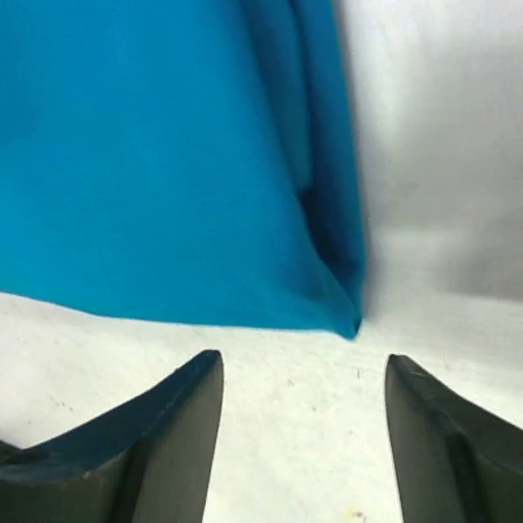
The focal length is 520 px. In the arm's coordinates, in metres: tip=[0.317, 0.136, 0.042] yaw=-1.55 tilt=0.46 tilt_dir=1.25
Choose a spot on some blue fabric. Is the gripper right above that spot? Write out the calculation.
Blue fabric: at (119, 151)
Going straight down, the gripper lands at: (339, 308)
Gap right in the image ≈ -0.078 m
Gap up in the image ≈ 0.039 m
Image right, in the arm's axes = (cos(yaw), sin(yaw)) = (cos(-1.55), sin(-1.55)) = (0.021, -1.000)
Image up, in the arm's axes = (-sin(yaw), cos(yaw)) = (1.000, 0.021)
Move = gap right × image right + gap up × image up = -0.078 × (0.021, -1.000) + 0.039 × (1.000, 0.021) = (0.037, 0.079) m
Target = tip + move = (0.317, 0.136) + (0.037, 0.079) = (0.354, 0.215) m
Distance to move = √(0.037² + 0.079²) = 0.087 m
Lined up (within 0.02 m)? 0.087 ≥ 0.02, so no
